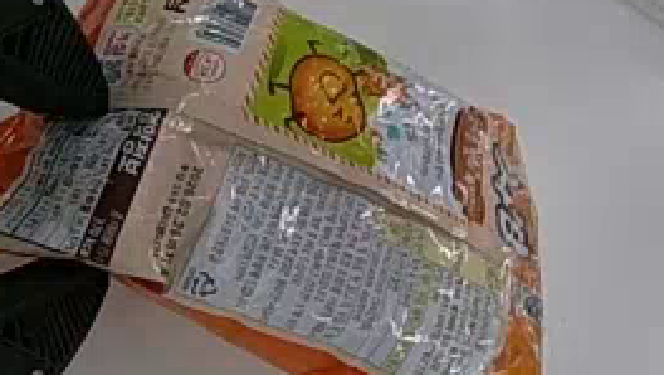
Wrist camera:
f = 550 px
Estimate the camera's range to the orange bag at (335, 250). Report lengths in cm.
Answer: 18.5 cm.
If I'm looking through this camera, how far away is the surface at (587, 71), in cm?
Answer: 42.9 cm.
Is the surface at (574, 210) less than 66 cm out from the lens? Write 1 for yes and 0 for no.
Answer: 1
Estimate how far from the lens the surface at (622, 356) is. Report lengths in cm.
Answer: 32.8 cm.
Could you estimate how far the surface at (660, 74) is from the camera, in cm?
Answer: 48.2 cm.
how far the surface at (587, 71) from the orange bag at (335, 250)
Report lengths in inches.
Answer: 12.9 in.
